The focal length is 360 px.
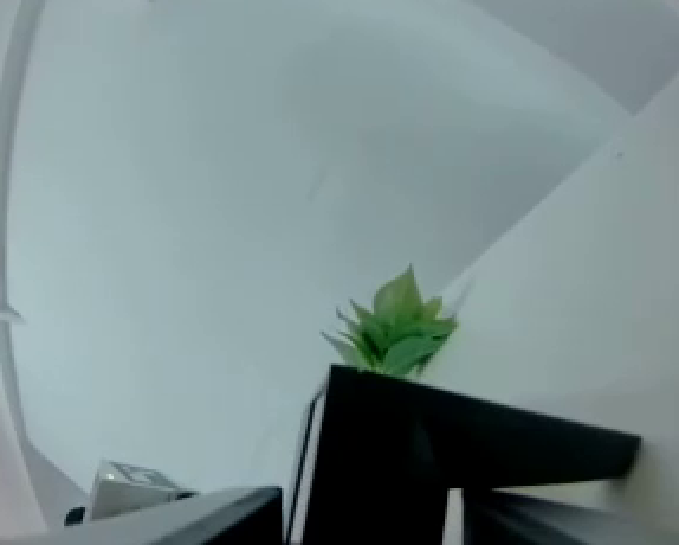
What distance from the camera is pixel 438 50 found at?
565 mm

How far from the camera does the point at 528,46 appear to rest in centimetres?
44.3

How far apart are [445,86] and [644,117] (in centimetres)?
44.1

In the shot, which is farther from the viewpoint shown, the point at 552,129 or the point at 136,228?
the point at 136,228

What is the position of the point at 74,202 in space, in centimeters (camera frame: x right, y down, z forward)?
(-76.8, -21.4, 91.9)

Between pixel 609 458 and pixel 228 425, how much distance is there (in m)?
1.065

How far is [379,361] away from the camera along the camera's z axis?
0.387m

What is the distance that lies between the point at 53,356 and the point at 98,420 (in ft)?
1.014

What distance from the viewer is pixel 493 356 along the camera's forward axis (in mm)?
254

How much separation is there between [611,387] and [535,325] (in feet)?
0.311

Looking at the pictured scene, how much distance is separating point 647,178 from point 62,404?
1.886m

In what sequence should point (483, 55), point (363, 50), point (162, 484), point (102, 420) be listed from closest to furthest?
point (162, 484) → point (483, 55) → point (363, 50) → point (102, 420)

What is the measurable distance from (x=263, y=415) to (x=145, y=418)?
519mm

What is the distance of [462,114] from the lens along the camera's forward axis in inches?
23.23

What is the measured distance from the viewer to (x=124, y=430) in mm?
1188

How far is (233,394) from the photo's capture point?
37.13 inches

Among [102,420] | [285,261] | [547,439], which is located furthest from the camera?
[102,420]

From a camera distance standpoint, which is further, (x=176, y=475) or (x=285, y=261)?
(x=176, y=475)

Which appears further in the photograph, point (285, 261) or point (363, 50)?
point (285, 261)

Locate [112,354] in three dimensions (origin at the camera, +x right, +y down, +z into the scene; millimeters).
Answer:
(-752, 254, 1059)

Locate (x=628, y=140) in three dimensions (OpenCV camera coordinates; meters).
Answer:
(0.209, -0.102, 0.210)

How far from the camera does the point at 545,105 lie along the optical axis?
0.519 metres

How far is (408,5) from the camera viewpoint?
533mm
